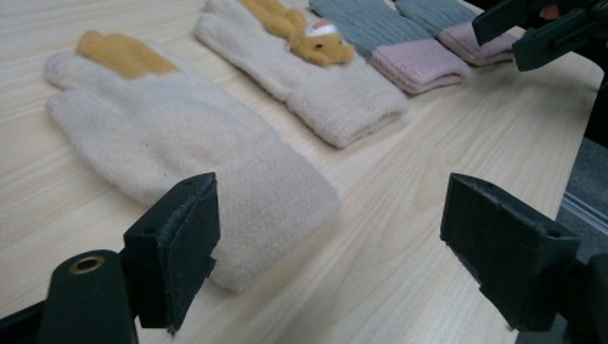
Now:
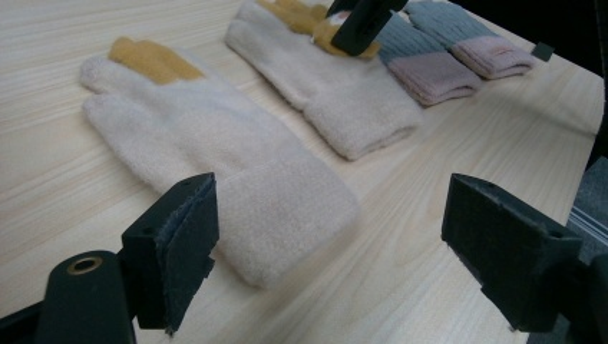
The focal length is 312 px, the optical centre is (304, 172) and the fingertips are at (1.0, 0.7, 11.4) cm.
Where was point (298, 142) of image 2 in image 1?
[276, 136]
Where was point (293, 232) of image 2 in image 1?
[266, 231]
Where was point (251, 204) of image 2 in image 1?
[223, 202]
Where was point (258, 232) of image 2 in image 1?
[230, 232]
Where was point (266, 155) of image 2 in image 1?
[240, 150]
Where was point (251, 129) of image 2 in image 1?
[225, 123]
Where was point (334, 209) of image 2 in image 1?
[312, 205]
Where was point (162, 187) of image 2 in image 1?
[127, 186]
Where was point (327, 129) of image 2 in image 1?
[314, 118]
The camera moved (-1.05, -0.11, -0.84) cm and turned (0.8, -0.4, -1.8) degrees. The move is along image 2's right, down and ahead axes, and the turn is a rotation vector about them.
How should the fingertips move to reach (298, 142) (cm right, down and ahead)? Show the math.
Same point in image 1: (276, 136)
Lens distortion: small
With the camera's turn undone = (276, 136) rotated by (-0.8, 0.4, 1.8) degrees = (279, 140)
Disparity in x = 279 - 298 = -19 px
Pixels from centre = 279 - 304 = -25 px
Depth = (focal length * move right - pixels from centre * move ahead) / disparity = (312 * (-1.05) - (-25) * (-0.84)) / (-19) = (-327.6 - 21) / (-19) = -348.6 / (-19) = 18.3 cm
Right of the camera = (x - centre x) * depth / focal length = (298 - 304) * 18.3 / 312 = -0.4 cm
Down from the camera = (y - centre y) * depth / focal length = (142 - 172) * 18.3 / 312 = -1.8 cm
From the fingertips = (right, down, depth) - fingertips = (-0.4, -1.8, 18.3) - (1.0, 0.7, 11.4) = (-1.4, -2.5, 6.9) cm
Between the fingers? no
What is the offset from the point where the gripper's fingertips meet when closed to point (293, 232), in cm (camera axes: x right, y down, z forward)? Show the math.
Same point in image 1: (266, 231)
Lens distortion: small
With the camera's turn undone = (266, 231) rotated by (-0.8, 0.4, 1.8) degrees = (266, 234)
Disparity in x = 266 - 293 = -27 px
Pixels from centre = 266 - 304 = -38 px
Depth = (focal length * move right - pixels from centre * move ahead) / disparity = (312 * (-1.05) - (-38) * (-0.84)) / (-27) = (-327.6 - 31.92) / (-27) = -359.52 / (-27) = 13.3 cm
Right of the camera = (x - centre x) * depth / focal length = (293 - 304) * 13.3 / 312 = -0.5 cm
Down from the camera = (y - centre y) * depth / focal length = (232 - 172) * 13.3 / 312 = 2.6 cm
From the fingertips = (right, down, depth) - fingertips = (-0.5, 2.6, 13.3) - (1.0, 0.7, 11.4) = (-1.5, 1.9, 1.9) cm
Between the fingers? no
